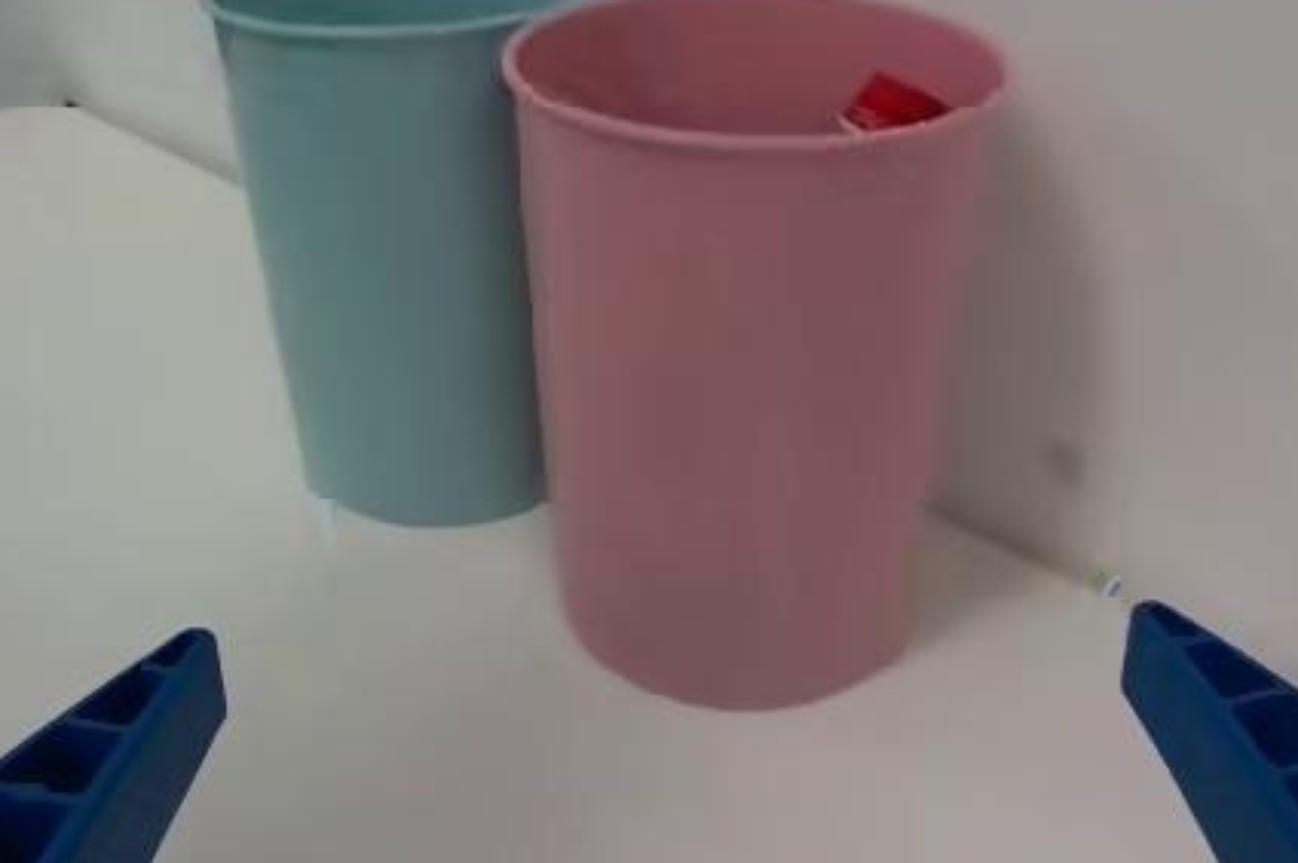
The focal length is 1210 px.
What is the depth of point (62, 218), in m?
0.795
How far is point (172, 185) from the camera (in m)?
0.842
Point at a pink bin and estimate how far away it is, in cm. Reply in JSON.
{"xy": [742, 353], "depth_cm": 36.3}
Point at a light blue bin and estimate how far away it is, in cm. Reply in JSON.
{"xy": [375, 136], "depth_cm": 43.0}
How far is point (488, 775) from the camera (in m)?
0.408
